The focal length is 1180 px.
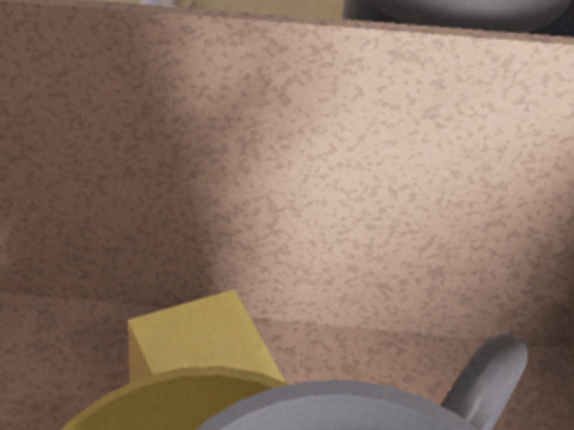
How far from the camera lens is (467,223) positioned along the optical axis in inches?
19.36

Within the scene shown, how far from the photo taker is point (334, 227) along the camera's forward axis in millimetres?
497

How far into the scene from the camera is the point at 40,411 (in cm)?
49.6

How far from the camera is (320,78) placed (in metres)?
0.441

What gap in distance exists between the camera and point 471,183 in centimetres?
47.6

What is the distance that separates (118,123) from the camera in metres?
0.461

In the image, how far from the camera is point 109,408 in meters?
0.406

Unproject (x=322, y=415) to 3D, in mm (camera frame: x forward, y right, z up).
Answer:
(246, 7, -42)

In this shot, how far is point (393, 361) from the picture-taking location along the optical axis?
1.745ft

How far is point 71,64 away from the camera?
0.441m

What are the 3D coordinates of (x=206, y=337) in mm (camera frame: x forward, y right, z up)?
(461, -32, -48)
